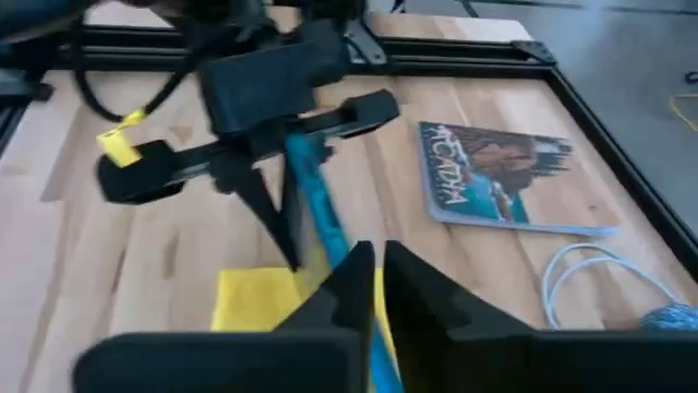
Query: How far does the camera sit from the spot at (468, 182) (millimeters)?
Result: Roughly 412 mm.
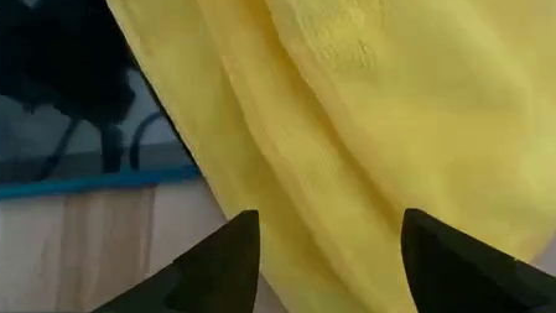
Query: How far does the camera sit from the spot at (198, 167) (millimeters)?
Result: Roughly 135 mm.
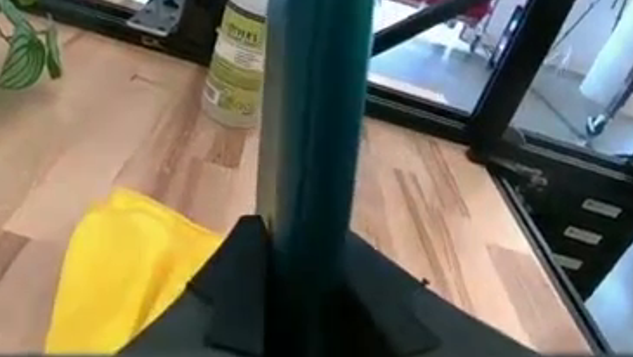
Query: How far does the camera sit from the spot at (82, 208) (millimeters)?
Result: Roughly 367 mm.
